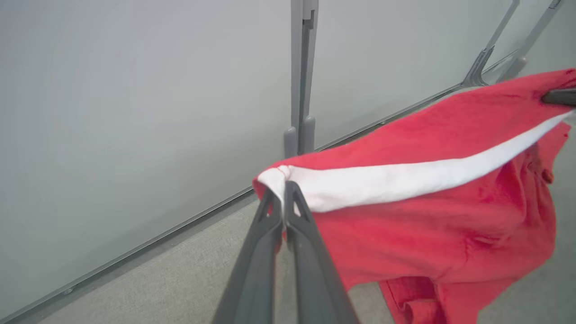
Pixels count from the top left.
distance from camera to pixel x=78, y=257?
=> 45.4cm
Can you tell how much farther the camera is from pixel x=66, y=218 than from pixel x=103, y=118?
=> 9.6cm
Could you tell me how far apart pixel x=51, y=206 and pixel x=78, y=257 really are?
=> 16.4cm
